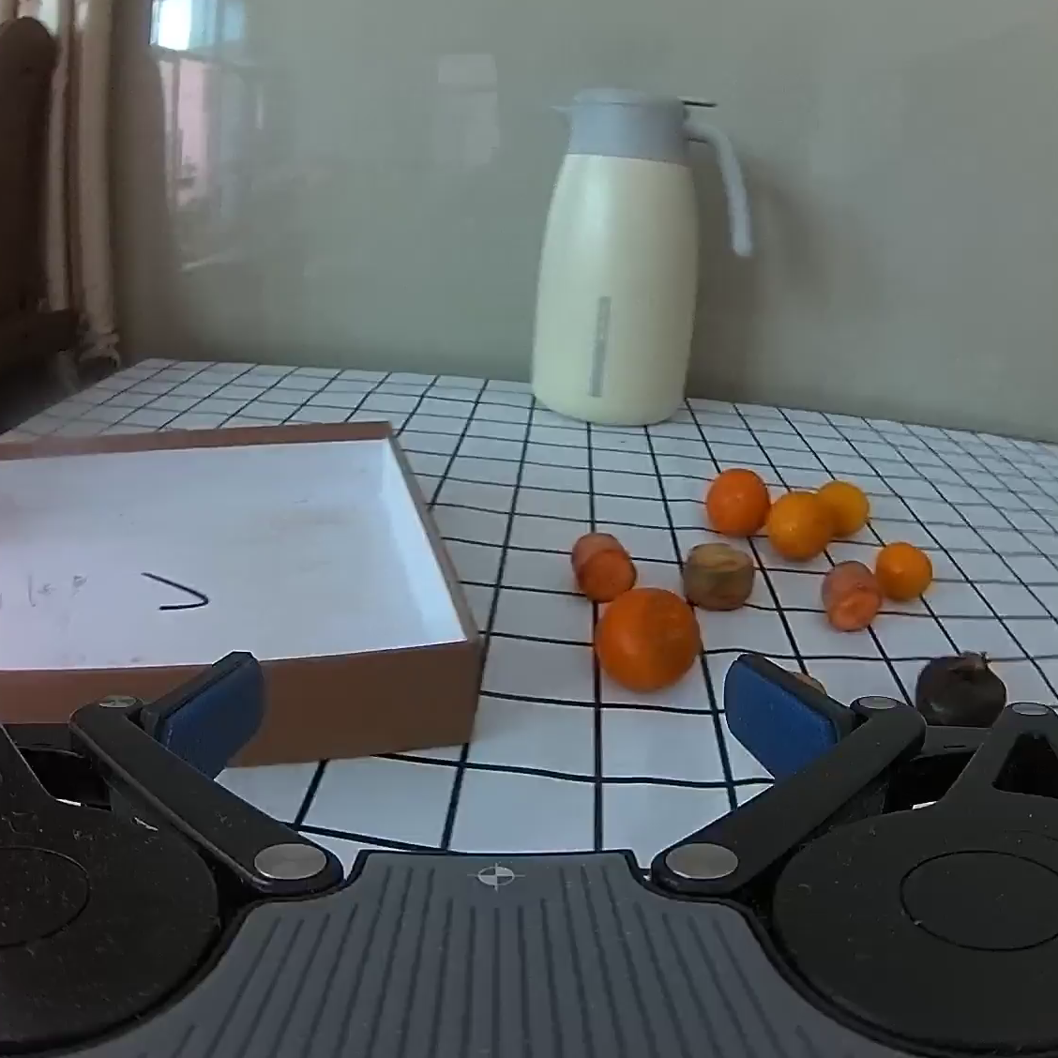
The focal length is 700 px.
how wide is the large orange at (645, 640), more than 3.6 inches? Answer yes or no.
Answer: no
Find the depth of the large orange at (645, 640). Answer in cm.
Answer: 26.1 centimeters
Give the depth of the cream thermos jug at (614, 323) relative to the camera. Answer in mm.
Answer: 528 millimeters
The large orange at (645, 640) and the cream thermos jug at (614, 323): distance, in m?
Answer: 0.328 meters
